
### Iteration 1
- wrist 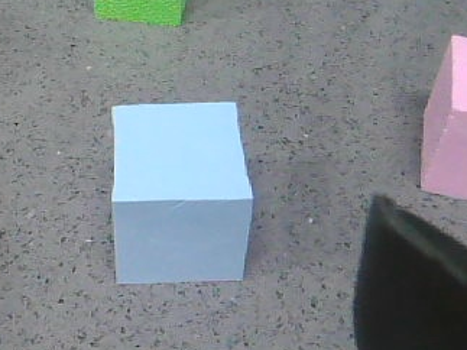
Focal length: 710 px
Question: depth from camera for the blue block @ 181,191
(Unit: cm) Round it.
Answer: roughly 30 centimetres


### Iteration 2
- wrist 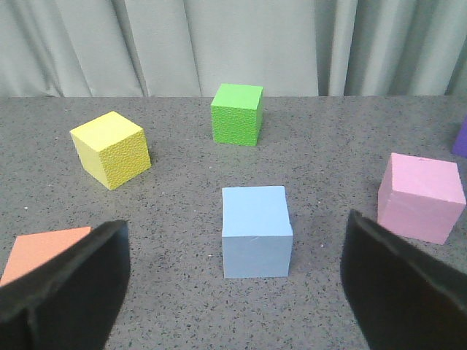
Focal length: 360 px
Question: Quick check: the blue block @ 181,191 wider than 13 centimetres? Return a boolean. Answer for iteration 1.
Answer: false

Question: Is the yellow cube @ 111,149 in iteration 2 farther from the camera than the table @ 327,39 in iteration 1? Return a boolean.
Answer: false

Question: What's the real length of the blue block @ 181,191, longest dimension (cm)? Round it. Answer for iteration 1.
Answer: roughly 8 centimetres

